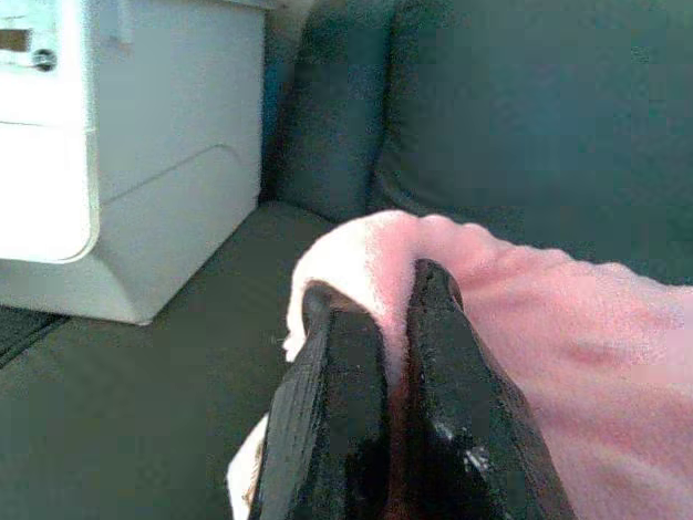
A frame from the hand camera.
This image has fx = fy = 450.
Measure the straight-line distance from the spot at pixel (x=112, y=132) to the spot at pixel (x=89, y=23). Answer in m.
Around 0.065 m
the depth at the spot at pixel (x=112, y=132), in m?
Around 0.301 m
What's the as-the-crow-flies distance from the spot at pixel (x=570, y=367) to the spot at pixel (x=641, y=417), in m?
Around 0.015 m
Depth comparison between the spot at pixel (x=660, y=154) and the spot at pixel (x=641, y=417): which is farther?
The spot at pixel (x=660, y=154)
The spot at pixel (x=41, y=163) is how far from the camera, in m?
Around 0.254 m
